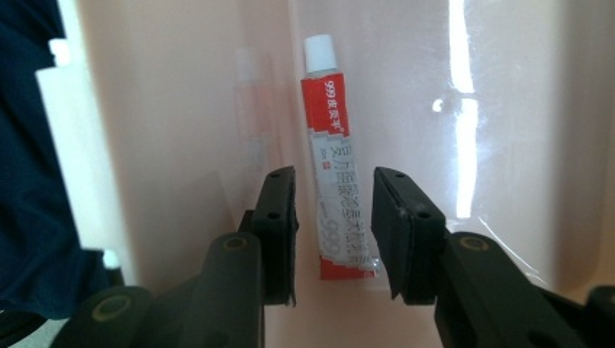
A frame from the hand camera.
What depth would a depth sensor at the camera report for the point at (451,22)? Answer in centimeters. The depth is 14.9 cm.
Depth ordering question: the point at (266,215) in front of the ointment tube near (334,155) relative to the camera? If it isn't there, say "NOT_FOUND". Yes.
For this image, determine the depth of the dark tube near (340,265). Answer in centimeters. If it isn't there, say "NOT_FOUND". NOT_FOUND
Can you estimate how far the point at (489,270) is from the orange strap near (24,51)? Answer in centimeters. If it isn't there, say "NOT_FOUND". NOT_FOUND
